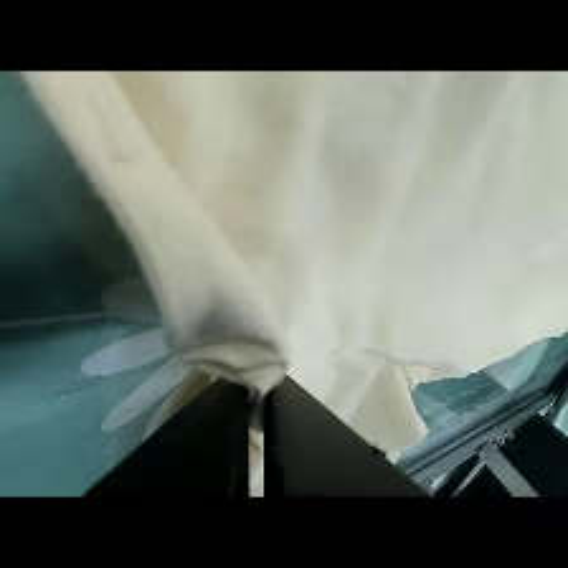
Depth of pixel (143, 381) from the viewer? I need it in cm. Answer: around 17.2 cm
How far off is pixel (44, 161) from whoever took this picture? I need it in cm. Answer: around 11.1 cm
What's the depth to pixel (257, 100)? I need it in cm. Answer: around 13.9 cm
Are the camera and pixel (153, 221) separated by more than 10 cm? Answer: yes
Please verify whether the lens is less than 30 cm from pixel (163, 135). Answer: yes
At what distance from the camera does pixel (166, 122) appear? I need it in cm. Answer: around 12.4 cm
